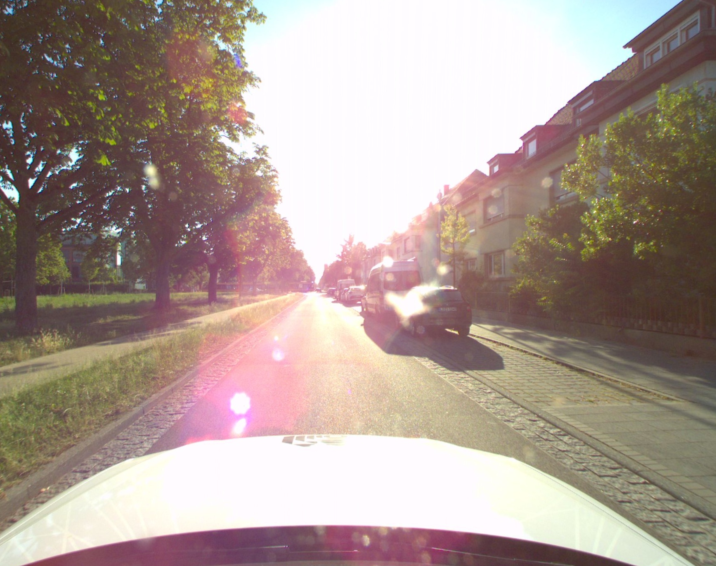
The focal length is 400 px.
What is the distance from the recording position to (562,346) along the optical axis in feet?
31.4

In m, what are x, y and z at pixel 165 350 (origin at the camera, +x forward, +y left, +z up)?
(8.10, 4.14, -1.42)

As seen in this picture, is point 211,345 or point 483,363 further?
point 211,345

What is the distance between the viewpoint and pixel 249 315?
17238mm

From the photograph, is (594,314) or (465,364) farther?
(594,314)

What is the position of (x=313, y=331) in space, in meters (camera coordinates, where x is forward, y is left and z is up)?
(13.31, 1.56, -1.62)

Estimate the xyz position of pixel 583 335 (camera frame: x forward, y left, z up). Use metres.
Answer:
(11.47, -5.86, -1.36)

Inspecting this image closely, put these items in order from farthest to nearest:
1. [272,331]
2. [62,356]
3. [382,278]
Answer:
[382,278], [272,331], [62,356]

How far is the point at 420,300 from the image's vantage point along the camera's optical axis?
11.8 meters

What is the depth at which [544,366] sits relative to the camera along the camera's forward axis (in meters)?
7.77

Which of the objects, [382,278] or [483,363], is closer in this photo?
[483,363]

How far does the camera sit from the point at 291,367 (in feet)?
24.0

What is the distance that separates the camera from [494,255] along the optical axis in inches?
900

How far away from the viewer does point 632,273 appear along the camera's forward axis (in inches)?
413

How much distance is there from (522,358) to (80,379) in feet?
26.6

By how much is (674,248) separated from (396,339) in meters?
6.26

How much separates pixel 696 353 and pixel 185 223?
19.8 metres

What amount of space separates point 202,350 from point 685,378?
8648 mm

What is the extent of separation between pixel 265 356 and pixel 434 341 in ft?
15.9

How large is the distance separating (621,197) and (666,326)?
115 inches

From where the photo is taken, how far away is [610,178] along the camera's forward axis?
955cm

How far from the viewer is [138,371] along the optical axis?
6201mm

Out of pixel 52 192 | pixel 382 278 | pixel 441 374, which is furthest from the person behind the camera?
pixel 382 278
